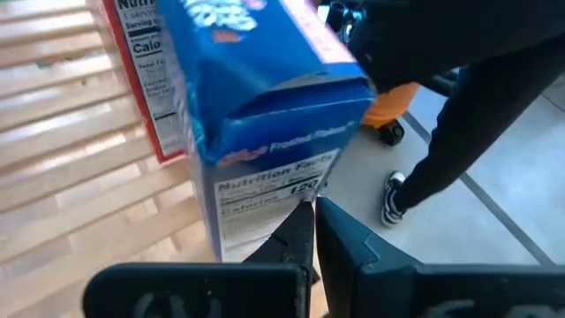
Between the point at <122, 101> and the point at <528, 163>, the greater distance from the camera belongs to the point at <528, 163>.
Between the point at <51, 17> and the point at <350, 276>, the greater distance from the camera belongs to the point at <51, 17>.
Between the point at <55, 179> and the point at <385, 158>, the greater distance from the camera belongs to the point at <385, 158>.
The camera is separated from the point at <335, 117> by 2.8 in.
